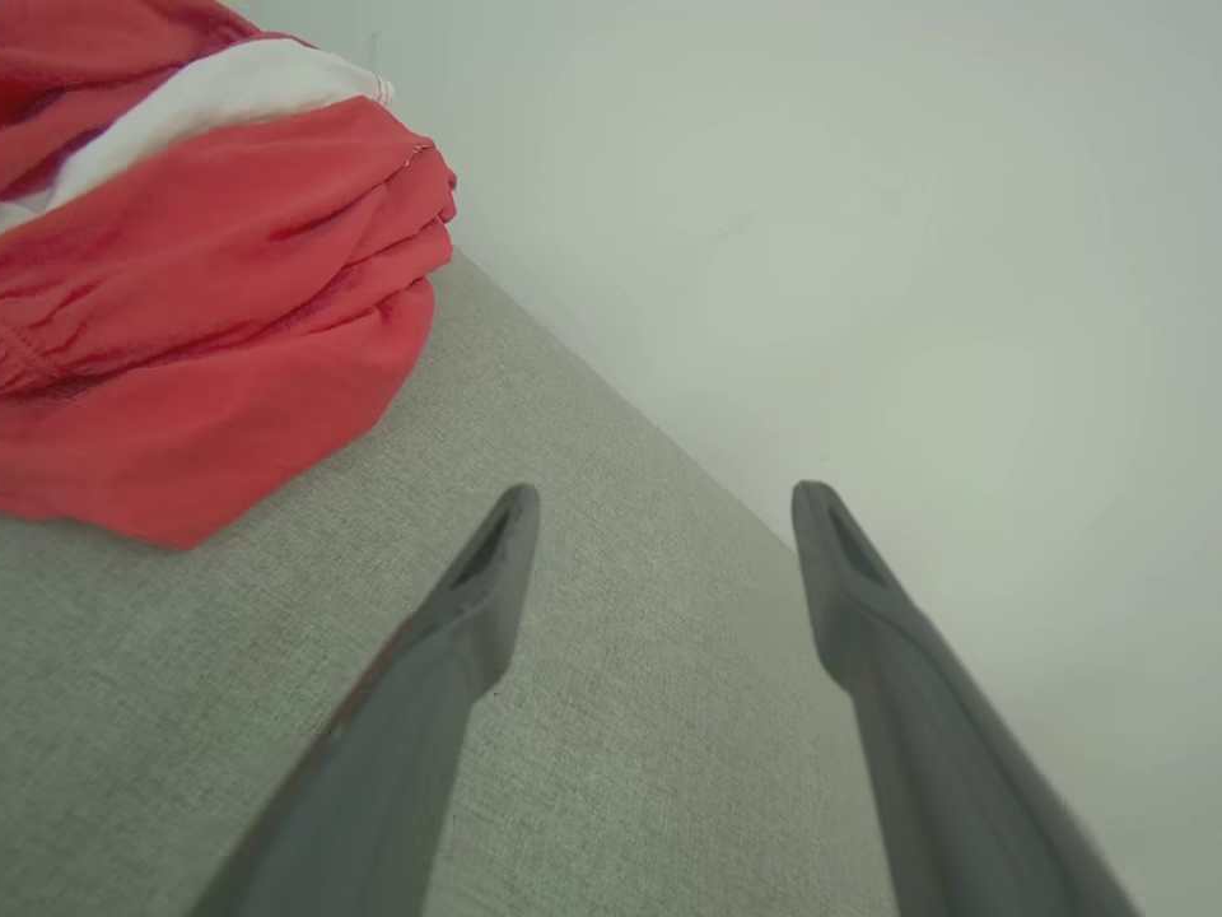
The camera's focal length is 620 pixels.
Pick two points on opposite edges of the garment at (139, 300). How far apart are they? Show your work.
True size ≈ 12.5 cm
Edge pixels: (75, 152), (234, 516)
Size in pixels = √((234 - 75)² + (516 - 152)²) = 397 px
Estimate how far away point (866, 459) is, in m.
0.66
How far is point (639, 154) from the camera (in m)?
0.54
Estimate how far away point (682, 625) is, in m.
0.32
